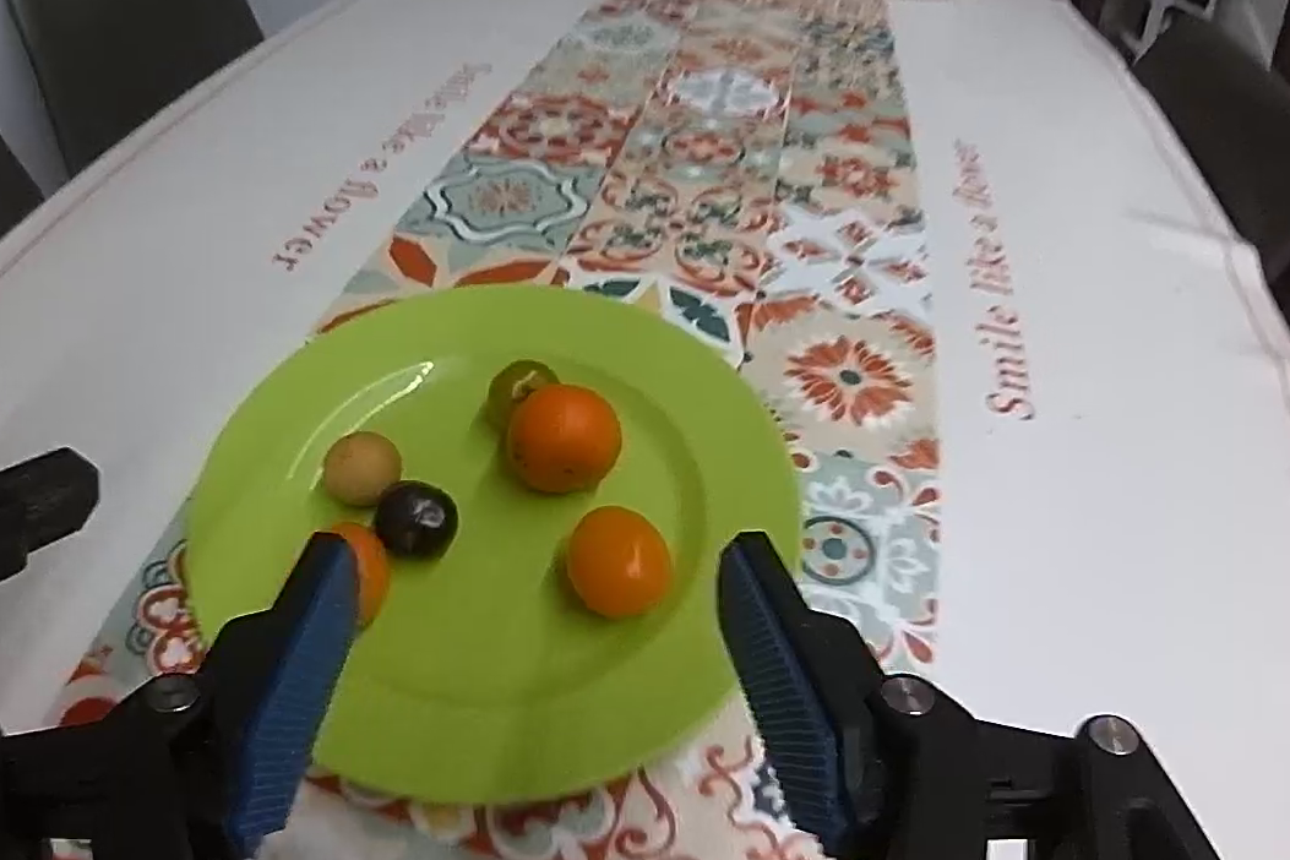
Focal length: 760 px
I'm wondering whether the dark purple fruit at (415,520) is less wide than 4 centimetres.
Yes.
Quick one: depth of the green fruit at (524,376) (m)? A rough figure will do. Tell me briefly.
The range from the camera to the green fruit at (524,376) is 0.28 metres.
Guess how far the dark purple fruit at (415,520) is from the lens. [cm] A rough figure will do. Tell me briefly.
In this image, the depth of the dark purple fruit at (415,520) is roughly 24 centimetres.
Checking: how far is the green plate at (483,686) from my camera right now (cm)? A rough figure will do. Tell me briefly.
The z-distance from the camera to the green plate at (483,686) is 22 centimetres.
